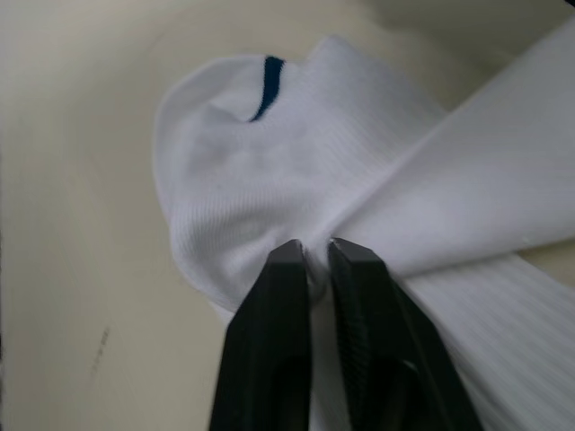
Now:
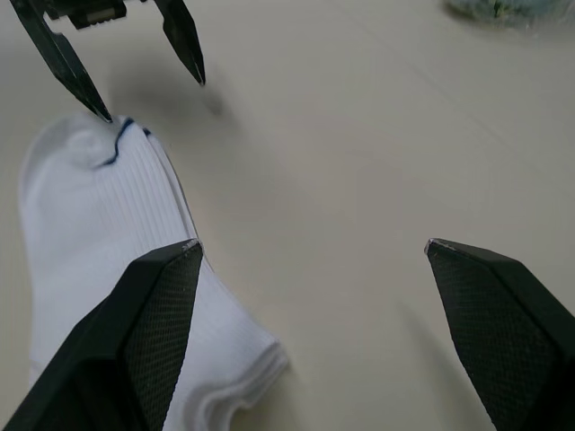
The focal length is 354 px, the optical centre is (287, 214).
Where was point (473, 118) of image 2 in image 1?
out of view
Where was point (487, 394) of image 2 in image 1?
on the gripper
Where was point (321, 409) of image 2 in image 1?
out of view
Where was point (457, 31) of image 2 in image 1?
out of view
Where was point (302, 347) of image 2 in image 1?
out of view
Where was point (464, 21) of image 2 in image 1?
out of view
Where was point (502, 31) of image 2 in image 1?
out of view
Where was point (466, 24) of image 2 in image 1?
out of view
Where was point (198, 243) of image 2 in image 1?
on the gripper
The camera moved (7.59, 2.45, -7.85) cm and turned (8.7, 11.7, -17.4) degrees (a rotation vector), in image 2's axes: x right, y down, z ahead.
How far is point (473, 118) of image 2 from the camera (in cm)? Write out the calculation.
In image 1: out of view, so can't triangulate
Depth by eye ≈ 24.3 cm
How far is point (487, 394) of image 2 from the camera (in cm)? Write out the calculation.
In image 1: it moves with the camera, so can't triangulate
Depth by eye ≈ 7.3 cm
